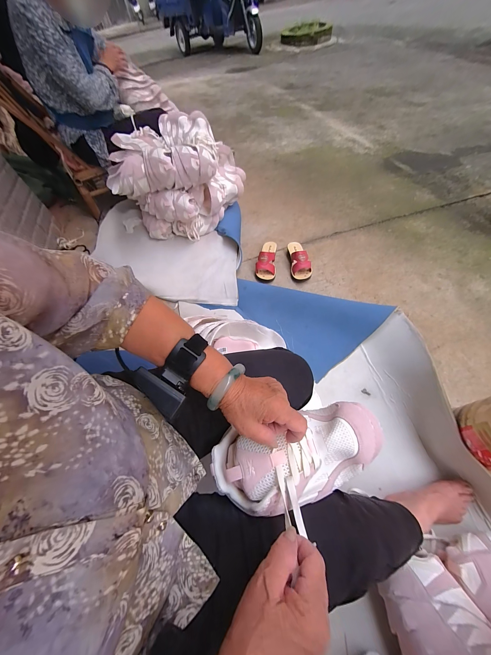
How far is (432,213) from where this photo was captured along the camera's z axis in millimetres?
1236

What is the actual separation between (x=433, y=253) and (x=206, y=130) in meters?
1.162

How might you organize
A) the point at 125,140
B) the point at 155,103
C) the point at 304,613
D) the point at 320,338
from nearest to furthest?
the point at 304,613, the point at 320,338, the point at 125,140, the point at 155,103

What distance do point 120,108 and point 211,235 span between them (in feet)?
2.407

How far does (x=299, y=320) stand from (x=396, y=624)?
2.373 ft

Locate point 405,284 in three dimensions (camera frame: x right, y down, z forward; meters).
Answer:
(0.661, -0.178, 0.975)

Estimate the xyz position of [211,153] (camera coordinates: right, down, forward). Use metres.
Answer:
(-0.146, -0.758, 1.027)

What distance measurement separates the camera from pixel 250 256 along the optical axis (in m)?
1.100

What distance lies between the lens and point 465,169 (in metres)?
1.519

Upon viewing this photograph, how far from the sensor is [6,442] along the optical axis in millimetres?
145

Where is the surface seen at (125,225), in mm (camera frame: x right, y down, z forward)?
(-650, -556, 1280)

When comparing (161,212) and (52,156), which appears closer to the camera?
(161,212)

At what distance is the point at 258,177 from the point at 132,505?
5.689ft

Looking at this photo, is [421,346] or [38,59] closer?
[421,346]

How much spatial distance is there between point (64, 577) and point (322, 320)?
2.666 feet

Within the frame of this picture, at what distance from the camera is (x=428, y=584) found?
0.431 meters

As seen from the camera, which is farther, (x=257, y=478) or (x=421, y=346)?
(x=421, y=346)

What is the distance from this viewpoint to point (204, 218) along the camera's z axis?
112.5 cm

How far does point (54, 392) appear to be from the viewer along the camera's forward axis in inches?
6.84

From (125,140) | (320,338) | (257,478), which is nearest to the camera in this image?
(257,478)

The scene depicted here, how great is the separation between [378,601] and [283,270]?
1.004 metres

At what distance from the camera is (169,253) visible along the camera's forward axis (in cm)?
117.2

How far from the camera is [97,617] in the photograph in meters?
0.146
